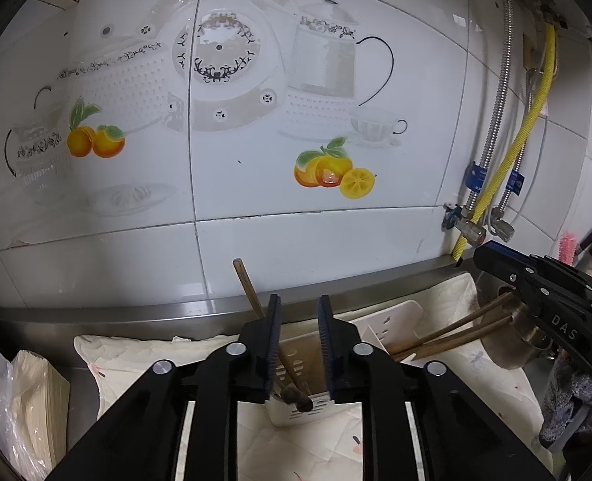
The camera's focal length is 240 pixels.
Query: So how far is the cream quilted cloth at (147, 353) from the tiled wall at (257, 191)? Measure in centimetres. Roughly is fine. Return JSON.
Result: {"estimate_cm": 23}
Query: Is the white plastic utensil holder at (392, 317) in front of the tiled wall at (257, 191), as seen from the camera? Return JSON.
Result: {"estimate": false}
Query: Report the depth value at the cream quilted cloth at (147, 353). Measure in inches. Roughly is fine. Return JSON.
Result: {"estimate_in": 9}
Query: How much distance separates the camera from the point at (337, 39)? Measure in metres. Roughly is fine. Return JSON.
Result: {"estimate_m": 0.17}
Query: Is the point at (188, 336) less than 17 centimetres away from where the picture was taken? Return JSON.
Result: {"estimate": false}
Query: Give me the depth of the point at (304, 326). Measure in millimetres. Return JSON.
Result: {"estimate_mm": 315}
